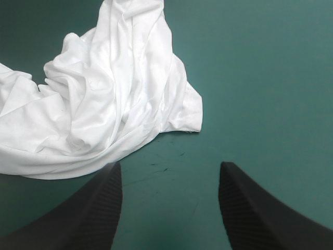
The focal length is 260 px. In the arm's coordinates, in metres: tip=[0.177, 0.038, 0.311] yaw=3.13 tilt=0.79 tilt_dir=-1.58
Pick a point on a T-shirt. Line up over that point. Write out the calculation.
T-shirt: pixel (99, 104)
Going straight down, the gripper lands at: (163, 213)
Offset right in the picture ≈ -0.093 m
Offset up in the picture ≈ 0.135 m
Picture right, in the arm's axes = (cos(yaw), sin(yaw)) = (cos(3.13), sin(3.13)) = (-1.000, 0.012)
Picture up, in the arm's axes = (-sin(yaw), cos(yaw)) = (-0.012, -1.000)
Move = offset right · picture right + offset up · picture up = -0.093 · (-1.000, 0.012) + 0.135 · (-0.012, -1.000) = (0.091, -0.136) m
New position = tip + move = (0.177, 0.038) + (0.091, -0.136) = (0.268, -0.098) m
Length of the move = √(0.091² + (-0.136)²) = 0.164 m
Lined up before moving (within 0.02 m)? 0.164 ≥ 0.02, so no
